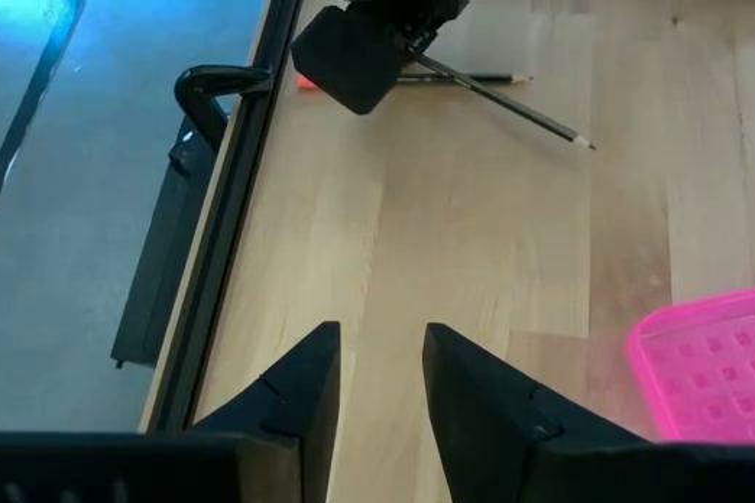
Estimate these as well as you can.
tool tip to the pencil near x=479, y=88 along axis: 27.5 centimeters
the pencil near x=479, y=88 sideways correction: 9.2 centimeters to the right
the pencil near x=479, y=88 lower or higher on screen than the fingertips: higher
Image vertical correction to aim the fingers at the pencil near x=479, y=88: up
